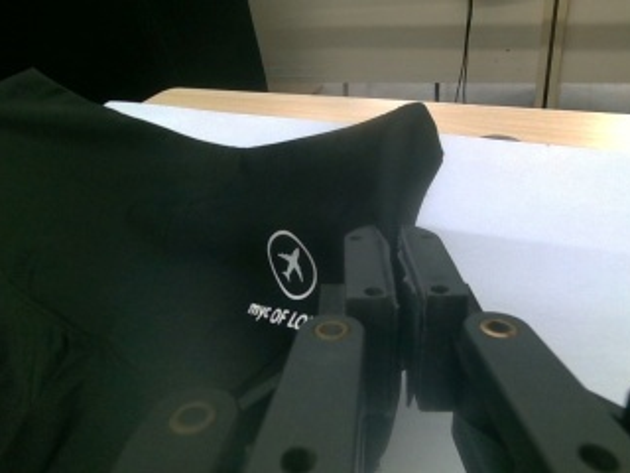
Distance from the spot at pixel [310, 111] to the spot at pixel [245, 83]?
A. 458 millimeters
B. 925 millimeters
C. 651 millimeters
B
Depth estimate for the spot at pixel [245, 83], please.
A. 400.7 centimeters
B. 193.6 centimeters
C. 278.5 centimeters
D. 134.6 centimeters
D
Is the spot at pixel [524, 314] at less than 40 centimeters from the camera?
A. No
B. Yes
B
